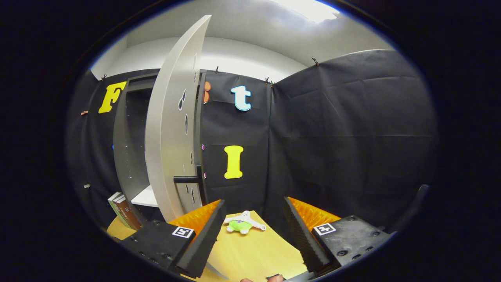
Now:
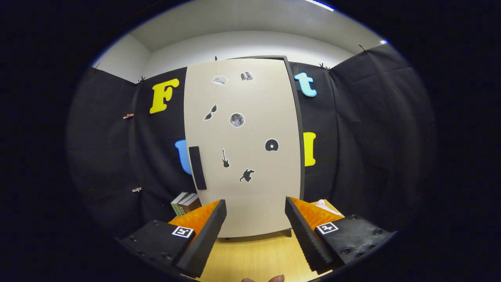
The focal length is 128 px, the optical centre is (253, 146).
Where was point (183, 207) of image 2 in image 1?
[116, 204]
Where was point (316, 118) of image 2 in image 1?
[245, 132]
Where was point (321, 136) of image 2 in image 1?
[249, 150]
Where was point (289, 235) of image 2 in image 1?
hidden
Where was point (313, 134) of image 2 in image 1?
[240, 148]
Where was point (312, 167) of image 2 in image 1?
[238, 180]
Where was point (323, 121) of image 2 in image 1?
[254, 135]
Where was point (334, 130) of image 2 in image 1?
[264, 144]
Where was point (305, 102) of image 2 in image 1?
[236, 116]
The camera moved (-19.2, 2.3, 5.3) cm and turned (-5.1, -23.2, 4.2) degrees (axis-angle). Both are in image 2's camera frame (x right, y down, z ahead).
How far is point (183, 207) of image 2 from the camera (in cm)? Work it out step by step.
In image 1: (116, 204)
Lens distortion: too large to triangulate
Depth by eye ≈ 49.3 cm
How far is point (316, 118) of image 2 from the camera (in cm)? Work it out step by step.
In image 1: (245, 132)
Lens distortion: too large to triangulate
Depth by eye ≈ 103.2 cm
